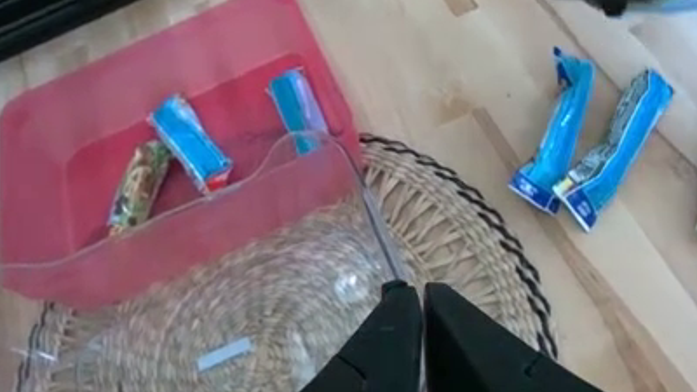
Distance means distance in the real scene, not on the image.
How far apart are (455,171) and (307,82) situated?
0.473 ft

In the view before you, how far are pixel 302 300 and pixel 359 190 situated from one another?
91mm

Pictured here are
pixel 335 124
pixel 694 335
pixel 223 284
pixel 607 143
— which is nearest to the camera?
pixel 694 335

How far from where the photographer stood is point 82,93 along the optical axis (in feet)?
1.61

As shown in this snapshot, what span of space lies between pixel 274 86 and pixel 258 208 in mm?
128

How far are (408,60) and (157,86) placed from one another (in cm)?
21.9

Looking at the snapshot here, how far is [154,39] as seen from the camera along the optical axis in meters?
0.48

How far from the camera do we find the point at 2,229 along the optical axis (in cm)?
39.1

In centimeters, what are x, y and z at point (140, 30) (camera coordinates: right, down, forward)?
(-20.5, -16.3, 57.6)

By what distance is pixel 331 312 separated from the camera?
0.38m

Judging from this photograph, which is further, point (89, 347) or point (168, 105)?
point (168, 105)

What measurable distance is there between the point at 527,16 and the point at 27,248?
0.42 m

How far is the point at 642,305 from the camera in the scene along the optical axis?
1.117ft

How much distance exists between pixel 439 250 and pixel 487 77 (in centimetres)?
15.5

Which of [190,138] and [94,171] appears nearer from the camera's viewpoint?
[190,138]

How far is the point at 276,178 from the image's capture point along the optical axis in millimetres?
368

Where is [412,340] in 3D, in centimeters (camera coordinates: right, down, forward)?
(0.9, 2.0, 7.8)

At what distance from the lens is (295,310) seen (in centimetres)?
38.9

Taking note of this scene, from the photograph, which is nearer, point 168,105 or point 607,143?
point 607,143

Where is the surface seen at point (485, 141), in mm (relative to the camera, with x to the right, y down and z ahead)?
(103, -40, 424)

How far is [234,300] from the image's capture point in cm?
40.3

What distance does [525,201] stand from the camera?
393 millimetres

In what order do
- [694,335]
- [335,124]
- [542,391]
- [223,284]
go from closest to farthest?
[542,391], [694,335], [223,284], [335,124]
